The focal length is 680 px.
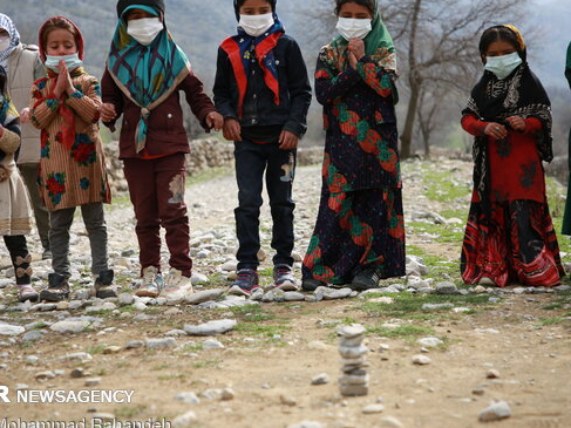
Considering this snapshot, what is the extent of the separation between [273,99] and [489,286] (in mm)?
2144

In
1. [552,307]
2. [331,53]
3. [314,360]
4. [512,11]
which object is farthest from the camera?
[512,11]

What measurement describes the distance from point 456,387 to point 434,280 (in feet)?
8.49

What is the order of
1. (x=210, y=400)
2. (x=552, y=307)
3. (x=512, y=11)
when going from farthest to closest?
(x=512, y=11) → (x=552, y=307) → (x=210, y=400)

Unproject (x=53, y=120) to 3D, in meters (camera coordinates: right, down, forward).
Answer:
(-1.73, -0.70, 5.06)

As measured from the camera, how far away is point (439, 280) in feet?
18.1

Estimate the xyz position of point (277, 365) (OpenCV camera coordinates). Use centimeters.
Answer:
(-4, 73, 329)

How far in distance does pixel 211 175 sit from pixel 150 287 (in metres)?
20.2

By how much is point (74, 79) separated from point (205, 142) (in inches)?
886

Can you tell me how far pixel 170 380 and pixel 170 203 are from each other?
6.90ft

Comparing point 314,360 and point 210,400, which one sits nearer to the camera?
point 210,400

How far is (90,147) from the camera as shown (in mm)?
5120

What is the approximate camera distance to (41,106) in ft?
16.4

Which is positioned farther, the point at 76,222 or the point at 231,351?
the point at 76,222

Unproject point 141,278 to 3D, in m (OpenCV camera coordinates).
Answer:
(-1.20, 0.54, 5.66)

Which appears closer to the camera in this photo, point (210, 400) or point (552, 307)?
point (210, 400)

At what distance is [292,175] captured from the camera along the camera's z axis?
5170 millimetres

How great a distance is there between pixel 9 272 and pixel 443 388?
16.4 feet

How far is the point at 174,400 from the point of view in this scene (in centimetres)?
282

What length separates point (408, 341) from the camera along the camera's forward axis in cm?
363

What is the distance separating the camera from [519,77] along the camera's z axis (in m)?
5.21

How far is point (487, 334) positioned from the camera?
3761 mm

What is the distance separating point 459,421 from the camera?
2.57 metres
